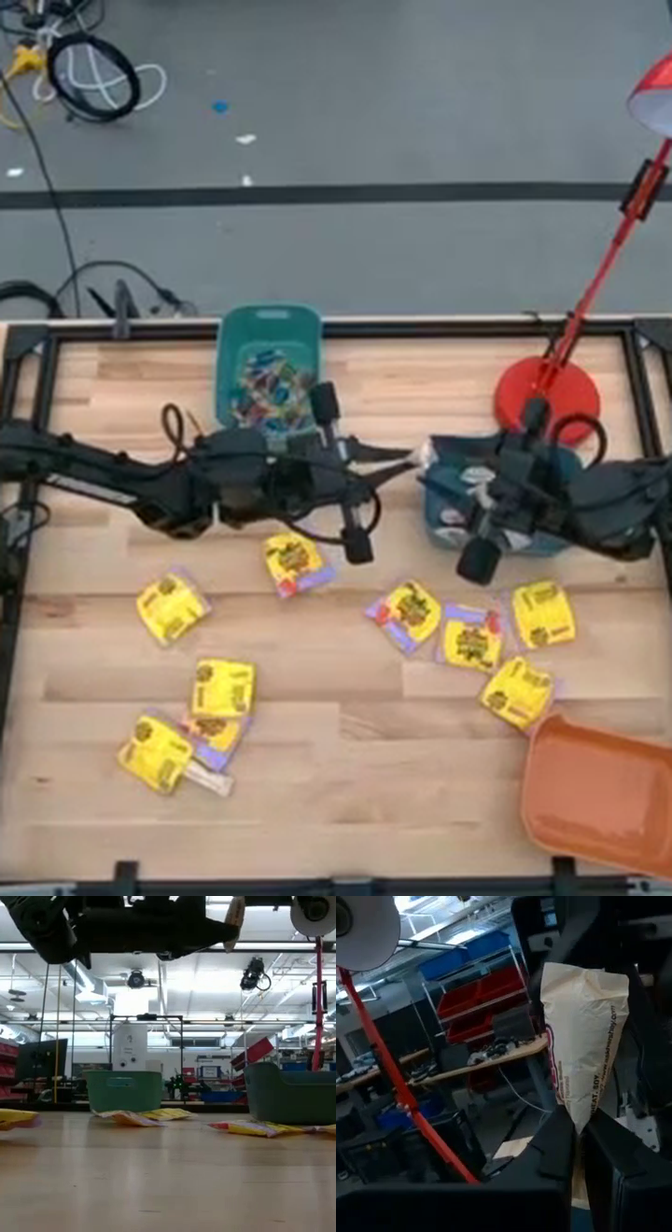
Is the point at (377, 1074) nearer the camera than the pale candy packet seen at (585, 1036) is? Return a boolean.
False

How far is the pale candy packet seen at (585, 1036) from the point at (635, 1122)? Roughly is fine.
Approximately 0.5 m.

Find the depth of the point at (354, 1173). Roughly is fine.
Approximately 3.5 m.

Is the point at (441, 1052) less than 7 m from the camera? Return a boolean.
True

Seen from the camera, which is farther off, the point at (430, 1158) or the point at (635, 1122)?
The point at (430, 1158).

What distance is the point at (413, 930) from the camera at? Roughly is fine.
Approximately 4.6 m.

